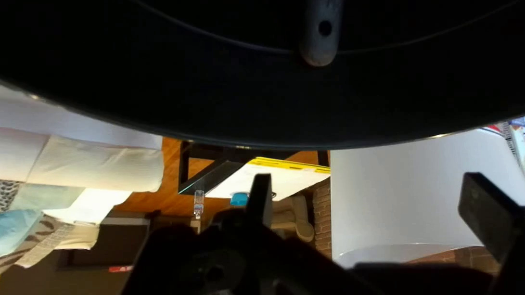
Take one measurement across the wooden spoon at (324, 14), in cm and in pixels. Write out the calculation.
Real size ≈ 2.1 cm
Edges: (305, 12), (341, 17)
Size in the image = √((341 − 305)² + (17 − 12)²) = 36 px
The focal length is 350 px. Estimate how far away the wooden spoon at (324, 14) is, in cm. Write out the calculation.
Depth = focal length × real size ÷ size in the image = 350 × 2.1 ÷ 36 = 20.4 cm
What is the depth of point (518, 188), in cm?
34.6
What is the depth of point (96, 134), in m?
1.508
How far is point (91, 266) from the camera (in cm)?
358.9
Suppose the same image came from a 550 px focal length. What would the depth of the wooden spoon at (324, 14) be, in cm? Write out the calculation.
Depth = focal length × real size ÷ size in the image = 550 × 2.1 ÷ 36 = 32.1 cm
